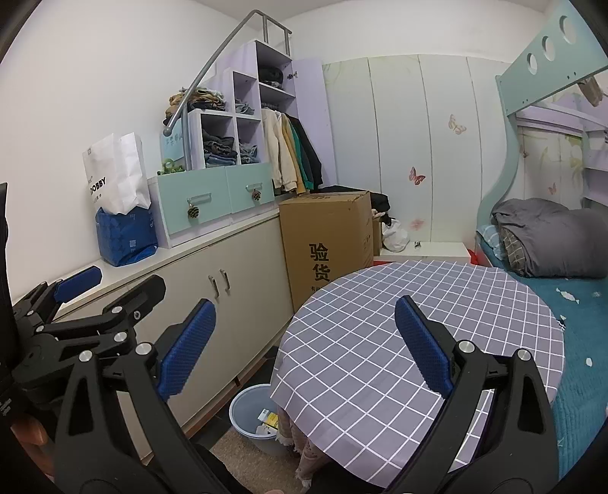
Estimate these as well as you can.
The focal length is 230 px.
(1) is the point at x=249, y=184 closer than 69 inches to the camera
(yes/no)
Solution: Yes
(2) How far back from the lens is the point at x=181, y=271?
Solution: Approx. 30.2 inches
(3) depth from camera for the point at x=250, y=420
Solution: Approx. 27.8 inches
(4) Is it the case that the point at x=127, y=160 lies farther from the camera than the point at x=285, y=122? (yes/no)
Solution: No
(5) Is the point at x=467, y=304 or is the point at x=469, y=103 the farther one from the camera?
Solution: The point at x=469, y=103
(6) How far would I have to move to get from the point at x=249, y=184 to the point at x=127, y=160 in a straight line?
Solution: Approx. 26.6 inches
